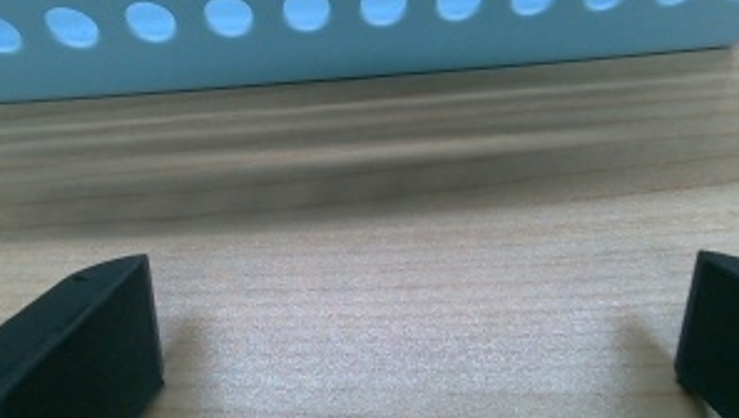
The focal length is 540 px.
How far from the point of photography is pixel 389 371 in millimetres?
97

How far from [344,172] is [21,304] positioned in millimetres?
70

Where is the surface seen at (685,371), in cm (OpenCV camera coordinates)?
(5.5, 2.9, 9.3)

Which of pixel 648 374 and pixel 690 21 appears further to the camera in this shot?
pixel 690 21

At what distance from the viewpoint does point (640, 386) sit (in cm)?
9.6

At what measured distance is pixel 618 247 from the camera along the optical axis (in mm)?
109

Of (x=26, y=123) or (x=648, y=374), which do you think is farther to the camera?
(x=26, y=123)

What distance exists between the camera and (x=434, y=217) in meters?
0.113

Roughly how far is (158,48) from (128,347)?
66 millimetres

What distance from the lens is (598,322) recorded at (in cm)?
10.2

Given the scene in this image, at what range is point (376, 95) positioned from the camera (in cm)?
12.8

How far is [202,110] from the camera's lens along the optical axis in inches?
4.97

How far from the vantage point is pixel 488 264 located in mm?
108

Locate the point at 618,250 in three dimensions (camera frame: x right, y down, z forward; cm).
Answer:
(5.0, 0.8, 10.9)

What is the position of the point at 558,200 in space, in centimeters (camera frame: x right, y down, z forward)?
(4.0, -0.2, 11.5)

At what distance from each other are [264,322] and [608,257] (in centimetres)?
6.9

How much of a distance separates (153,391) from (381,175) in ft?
0.204

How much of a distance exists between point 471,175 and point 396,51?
3.2cm

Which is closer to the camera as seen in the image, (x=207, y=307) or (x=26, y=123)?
(x=207, y=307)

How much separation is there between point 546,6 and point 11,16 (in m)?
0.104

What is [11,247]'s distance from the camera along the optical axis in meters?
0.109
